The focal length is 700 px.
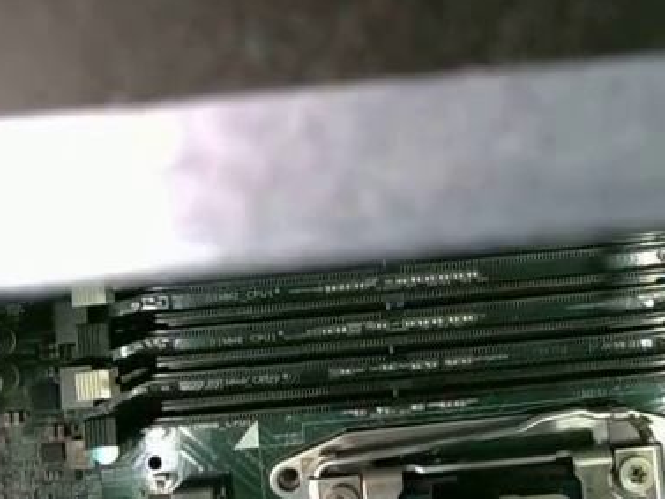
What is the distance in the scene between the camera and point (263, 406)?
170 mm

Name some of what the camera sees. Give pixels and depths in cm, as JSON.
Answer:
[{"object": "cover", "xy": [468, 471], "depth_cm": 16.4}]

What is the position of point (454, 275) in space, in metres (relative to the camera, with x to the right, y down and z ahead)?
(0.029, 0.006, 0.164)

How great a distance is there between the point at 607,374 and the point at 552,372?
0.043 ft

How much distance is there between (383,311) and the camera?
0.17 m

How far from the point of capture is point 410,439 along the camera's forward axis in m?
0.17

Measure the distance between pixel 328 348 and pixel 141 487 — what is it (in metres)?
0.06

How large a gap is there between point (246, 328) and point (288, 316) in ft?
0.03

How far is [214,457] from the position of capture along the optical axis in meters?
0.17

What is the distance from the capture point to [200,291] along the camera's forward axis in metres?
0.17

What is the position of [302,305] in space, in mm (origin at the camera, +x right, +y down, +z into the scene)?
(-7, 13, 168)

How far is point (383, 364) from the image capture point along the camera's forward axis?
16.7cm

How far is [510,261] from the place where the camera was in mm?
160

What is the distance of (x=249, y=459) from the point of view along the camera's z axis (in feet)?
0.56

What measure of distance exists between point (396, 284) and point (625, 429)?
2.55 inches
